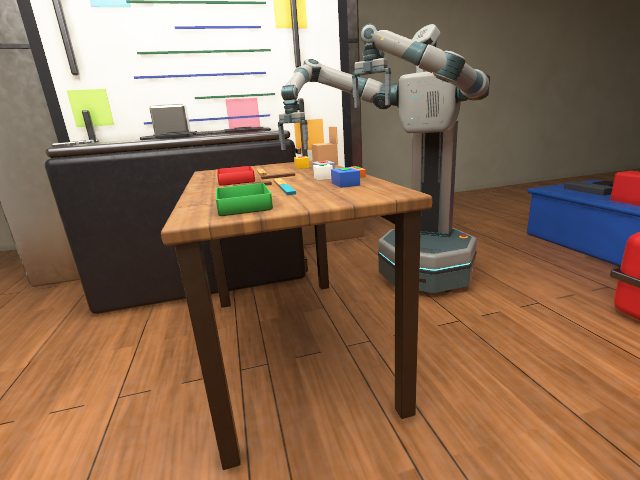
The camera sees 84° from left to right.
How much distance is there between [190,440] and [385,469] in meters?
0.65

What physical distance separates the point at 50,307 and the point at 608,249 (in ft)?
11.58

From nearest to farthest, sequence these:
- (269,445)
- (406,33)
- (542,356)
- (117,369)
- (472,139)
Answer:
(269,445) → (542,356) → (117,369) → (406,33) → (472,139)

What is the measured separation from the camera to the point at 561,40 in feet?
14.05

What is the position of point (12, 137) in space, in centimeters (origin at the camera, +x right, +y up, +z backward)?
(-193.6, 64.5, -221.9)

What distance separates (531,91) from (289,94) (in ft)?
13.22

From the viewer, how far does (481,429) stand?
115.6cm

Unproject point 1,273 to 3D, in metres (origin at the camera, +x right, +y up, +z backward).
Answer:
(-2.548, -0.268, -2.819)

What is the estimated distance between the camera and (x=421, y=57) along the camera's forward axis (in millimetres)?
1362

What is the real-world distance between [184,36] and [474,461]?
267.9 centimetres

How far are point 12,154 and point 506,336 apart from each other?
9.997 ft

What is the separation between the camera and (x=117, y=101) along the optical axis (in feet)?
7.49

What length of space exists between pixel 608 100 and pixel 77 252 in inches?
244.47

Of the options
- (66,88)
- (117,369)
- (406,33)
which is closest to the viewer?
(117,369)

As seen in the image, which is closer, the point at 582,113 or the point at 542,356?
the point at 542,356

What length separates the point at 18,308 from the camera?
87.07 inches

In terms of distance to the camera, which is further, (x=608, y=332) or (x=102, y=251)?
(x=102, y=251)

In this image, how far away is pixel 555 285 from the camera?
2.04 metres

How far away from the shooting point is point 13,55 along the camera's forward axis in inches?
82.79

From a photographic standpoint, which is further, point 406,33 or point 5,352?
point 406,33

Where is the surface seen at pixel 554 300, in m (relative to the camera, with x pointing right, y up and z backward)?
(1.252, -0.323, -1.882)

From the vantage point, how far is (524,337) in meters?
1.60

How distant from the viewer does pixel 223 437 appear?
1040 mm
